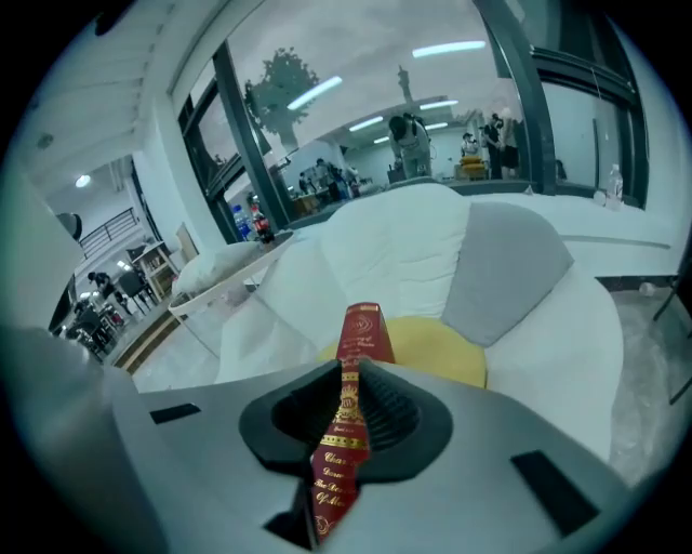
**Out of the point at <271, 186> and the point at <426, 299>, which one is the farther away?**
point at <271, 186>

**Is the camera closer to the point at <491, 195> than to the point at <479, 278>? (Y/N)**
N

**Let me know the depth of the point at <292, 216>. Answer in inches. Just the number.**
53.5

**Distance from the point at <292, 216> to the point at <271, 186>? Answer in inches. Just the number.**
12.3

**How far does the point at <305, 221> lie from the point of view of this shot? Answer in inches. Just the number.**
48.2

